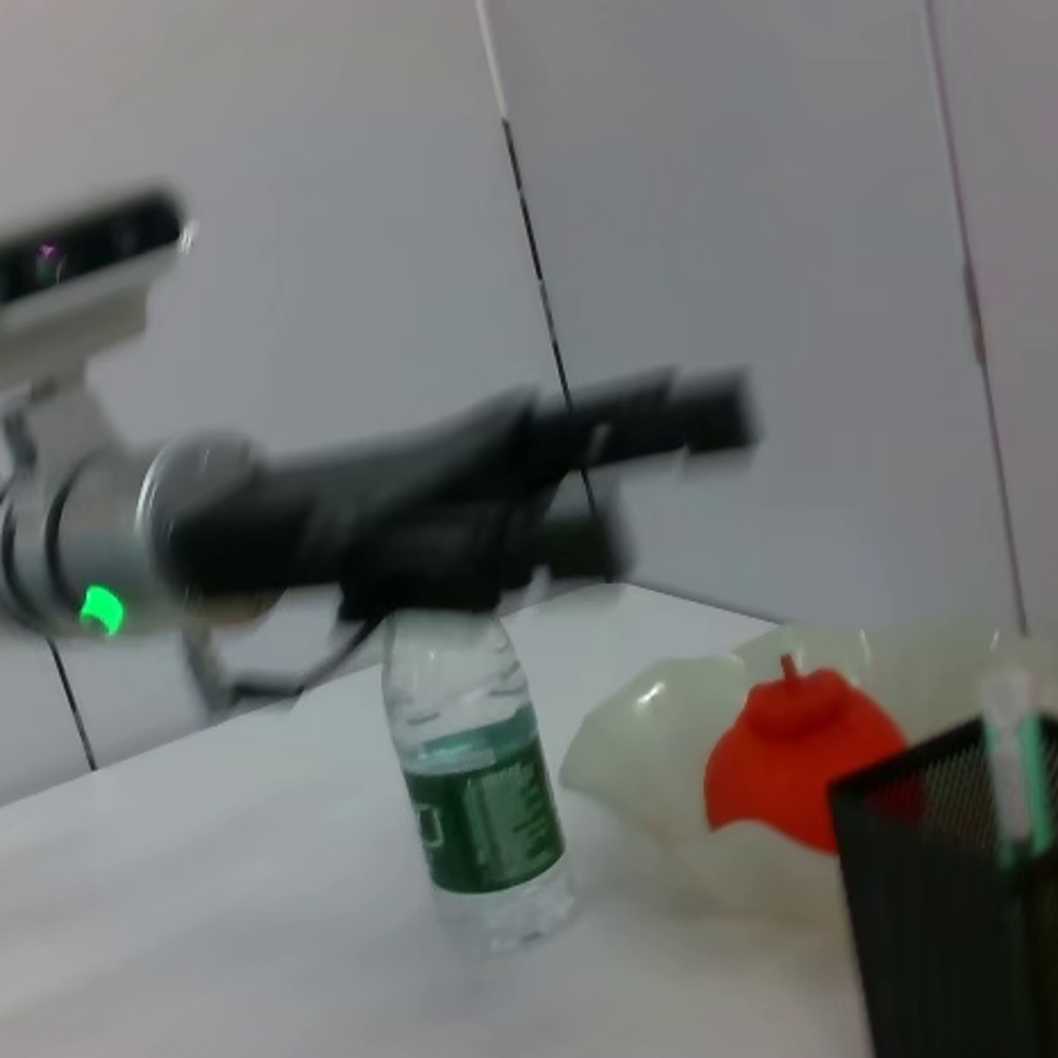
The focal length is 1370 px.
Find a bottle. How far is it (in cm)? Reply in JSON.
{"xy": [480, 784], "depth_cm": 54.7}
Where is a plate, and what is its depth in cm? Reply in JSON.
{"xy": [673, 727], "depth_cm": 64.9}
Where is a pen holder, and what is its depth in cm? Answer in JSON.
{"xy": [1002, 931], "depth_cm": 34.8}
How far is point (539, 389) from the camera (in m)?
0.99
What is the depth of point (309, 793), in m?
0.78
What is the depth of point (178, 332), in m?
0.90
